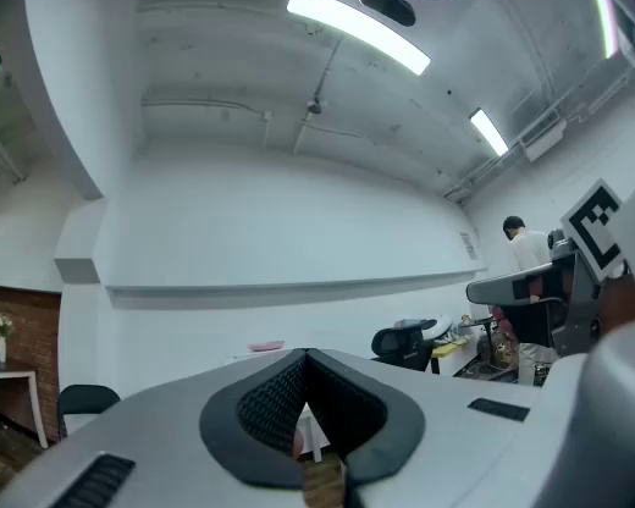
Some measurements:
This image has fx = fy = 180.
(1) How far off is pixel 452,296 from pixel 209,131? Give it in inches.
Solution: 156.9 inches
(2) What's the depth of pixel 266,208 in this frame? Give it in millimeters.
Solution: 1647 millimeters
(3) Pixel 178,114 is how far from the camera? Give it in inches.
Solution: 52.6 inches
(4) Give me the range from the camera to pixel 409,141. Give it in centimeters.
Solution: 233.3 centimeters
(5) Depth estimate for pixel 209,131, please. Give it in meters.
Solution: 1.629 meters
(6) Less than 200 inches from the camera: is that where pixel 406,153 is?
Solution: yes
